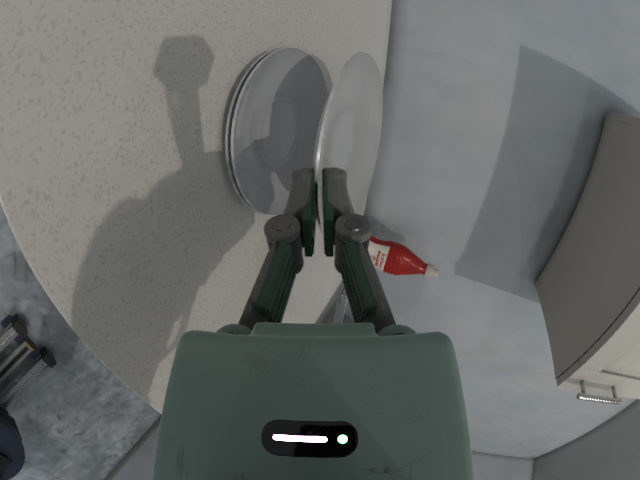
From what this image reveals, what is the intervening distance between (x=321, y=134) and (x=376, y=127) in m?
0.133

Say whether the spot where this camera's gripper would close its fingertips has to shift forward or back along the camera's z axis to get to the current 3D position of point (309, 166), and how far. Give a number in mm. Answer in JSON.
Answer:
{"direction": "forward", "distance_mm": 123}

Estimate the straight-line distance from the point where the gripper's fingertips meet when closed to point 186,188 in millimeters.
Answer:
87

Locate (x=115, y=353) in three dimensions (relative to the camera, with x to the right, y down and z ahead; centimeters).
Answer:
(-13.3, 7.4, 11.7)

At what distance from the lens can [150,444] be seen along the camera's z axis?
1.055 metres

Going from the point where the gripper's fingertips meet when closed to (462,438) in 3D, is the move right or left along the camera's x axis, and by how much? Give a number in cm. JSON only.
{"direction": "right", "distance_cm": 3.0}

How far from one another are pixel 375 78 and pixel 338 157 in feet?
0.253

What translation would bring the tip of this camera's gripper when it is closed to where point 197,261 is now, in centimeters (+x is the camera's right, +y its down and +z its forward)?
(-9.2, 3.7, 4.2)

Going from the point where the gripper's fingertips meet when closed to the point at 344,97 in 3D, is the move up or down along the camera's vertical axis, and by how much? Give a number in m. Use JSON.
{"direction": "up", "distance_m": 0.077}

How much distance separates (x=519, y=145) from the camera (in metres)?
0.414

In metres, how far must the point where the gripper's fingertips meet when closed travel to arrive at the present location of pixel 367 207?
0.555

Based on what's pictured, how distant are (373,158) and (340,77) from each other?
0.445ft

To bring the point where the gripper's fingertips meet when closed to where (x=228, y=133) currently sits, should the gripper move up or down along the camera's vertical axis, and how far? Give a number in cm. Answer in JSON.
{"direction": "up", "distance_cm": 4.6}

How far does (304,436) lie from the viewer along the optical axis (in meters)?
0.039

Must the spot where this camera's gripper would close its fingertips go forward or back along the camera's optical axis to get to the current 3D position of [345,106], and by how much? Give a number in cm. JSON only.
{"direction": "forward", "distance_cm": 3.2}

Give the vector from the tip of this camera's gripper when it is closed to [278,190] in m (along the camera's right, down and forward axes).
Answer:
(-0.037, -0.023, 0.089)

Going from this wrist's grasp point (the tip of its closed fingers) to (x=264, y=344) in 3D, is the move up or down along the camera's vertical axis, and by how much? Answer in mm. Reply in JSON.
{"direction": "down", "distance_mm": 45}

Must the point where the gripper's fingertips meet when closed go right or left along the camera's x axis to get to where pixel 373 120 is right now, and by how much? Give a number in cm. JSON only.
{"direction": "right", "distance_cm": 5.0}

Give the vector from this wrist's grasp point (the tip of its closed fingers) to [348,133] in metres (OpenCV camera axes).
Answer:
(0.023, -0.063, 0.054)

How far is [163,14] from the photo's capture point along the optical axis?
0.257ft
